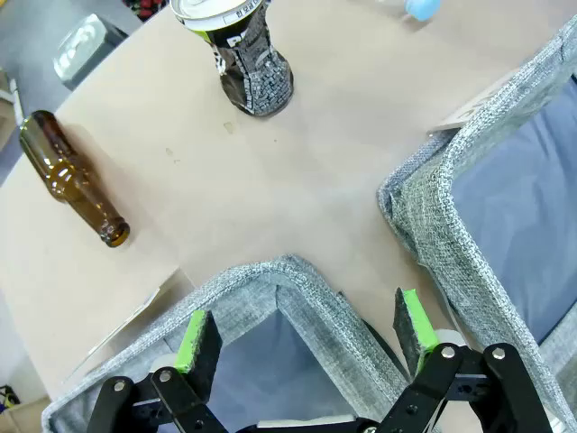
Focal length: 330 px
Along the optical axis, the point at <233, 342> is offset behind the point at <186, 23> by 9.5 centimetres.
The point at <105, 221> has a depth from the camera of 25.1 centimetres.
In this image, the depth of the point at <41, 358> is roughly 28.2 centimetres.
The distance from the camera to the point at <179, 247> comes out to 26.6 centimetres.
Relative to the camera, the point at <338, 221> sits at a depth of 24.8 centimetres.
